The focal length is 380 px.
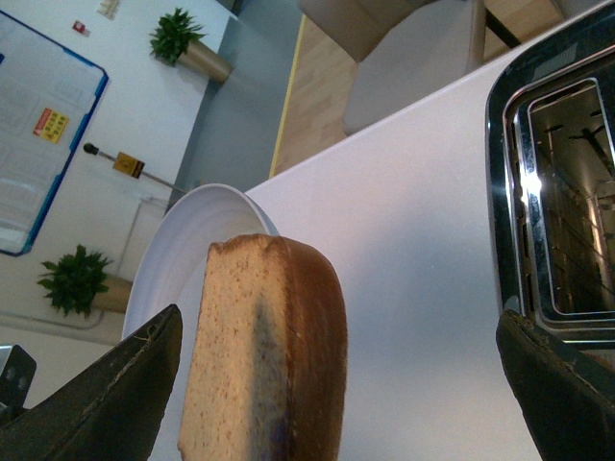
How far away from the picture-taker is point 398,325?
50.0cm

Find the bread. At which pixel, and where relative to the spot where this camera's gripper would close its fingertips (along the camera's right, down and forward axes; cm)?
(270, 356), offset (-2.0, 1.7, 2.3)

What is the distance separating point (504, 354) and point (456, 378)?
1.182ft

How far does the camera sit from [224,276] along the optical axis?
0.563ft

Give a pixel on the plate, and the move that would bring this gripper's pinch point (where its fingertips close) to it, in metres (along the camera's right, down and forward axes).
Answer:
(184, 250), offset (-0.102, -0.011, 0.191)

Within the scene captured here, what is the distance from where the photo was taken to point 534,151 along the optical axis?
250 mm

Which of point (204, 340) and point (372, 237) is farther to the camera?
point (372, 237)

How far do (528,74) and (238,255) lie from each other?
242 mm

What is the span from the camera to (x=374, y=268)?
57.0cm

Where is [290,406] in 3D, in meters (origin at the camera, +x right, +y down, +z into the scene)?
(-0.005, 0.049, 0.109)

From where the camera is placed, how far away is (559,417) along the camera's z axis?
0.258ft

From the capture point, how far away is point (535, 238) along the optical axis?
0.227 m

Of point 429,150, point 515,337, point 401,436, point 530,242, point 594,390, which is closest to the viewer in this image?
point 594,390

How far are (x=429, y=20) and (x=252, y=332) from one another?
129.2 cm

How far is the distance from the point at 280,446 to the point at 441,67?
1.123 meters

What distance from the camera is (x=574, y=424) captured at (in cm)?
7.5

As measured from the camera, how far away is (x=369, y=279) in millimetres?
571

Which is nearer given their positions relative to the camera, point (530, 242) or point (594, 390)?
point (594, 390)

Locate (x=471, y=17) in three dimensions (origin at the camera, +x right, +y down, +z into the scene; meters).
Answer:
(0.444, -0.588, 1.026)
